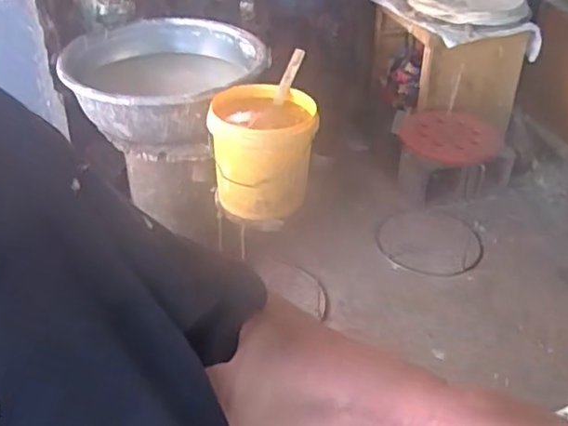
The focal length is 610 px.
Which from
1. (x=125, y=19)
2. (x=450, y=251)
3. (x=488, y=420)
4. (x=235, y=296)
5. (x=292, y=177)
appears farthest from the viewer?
(x=450, y=251)

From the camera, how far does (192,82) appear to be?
1967 mm

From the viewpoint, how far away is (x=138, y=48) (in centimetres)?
195.3

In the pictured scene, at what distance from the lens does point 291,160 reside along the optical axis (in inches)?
55.96

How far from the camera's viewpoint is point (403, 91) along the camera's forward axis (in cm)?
218.7

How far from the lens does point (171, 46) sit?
76.65 inches

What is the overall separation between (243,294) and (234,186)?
1185 mm

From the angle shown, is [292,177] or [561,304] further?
[561,304]

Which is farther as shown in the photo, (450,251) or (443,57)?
(450,251)

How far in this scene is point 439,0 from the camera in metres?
1.940

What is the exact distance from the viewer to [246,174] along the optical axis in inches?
57.20

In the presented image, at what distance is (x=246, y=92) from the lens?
154.7 centimetres

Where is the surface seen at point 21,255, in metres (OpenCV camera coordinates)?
(-0.094, 0.015, 0.219)

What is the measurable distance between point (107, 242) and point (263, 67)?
1645 millimetres

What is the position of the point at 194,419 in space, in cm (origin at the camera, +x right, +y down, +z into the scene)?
(-3.9, 9.1, 27.1)

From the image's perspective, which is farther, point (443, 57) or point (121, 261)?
point (443, 57)

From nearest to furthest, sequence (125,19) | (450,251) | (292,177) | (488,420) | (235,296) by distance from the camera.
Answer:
(488,420) → (235,296) → (292,177) → (125,19) → (450,251)

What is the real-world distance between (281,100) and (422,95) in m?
0.744

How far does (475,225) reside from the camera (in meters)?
2.292

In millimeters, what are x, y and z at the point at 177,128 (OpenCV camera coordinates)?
(-282, -222, 1618)

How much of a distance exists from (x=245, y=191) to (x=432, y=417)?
1.265 metres

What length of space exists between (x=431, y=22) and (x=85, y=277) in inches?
72.20

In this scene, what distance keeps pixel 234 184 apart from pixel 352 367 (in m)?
1.222
